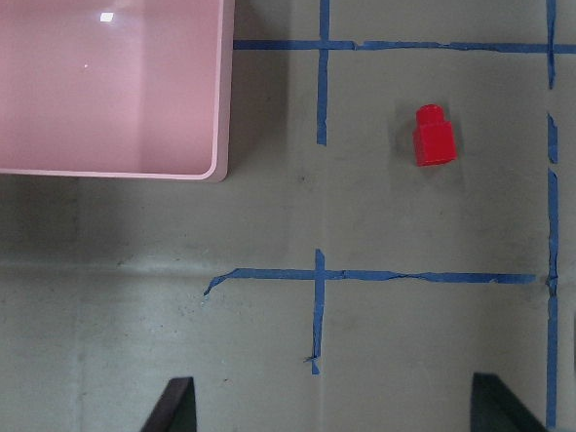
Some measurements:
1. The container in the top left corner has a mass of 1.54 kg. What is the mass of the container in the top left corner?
The container has a mass of 1.54 kg.
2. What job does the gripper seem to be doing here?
It seems to be getting ready to pick up the small red object, perhaps to put it in the pink bin.
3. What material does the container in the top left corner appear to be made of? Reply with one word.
Plastic
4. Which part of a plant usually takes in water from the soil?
The roots
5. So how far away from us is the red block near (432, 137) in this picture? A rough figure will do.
approximately 434 millimetres
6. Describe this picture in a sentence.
A grey surface marked with lines of blue tape has a pink bin at the top left and a small red object at the upper right, with dark gripper fingertips at the bottom edge.
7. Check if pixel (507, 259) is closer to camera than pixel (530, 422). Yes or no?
no
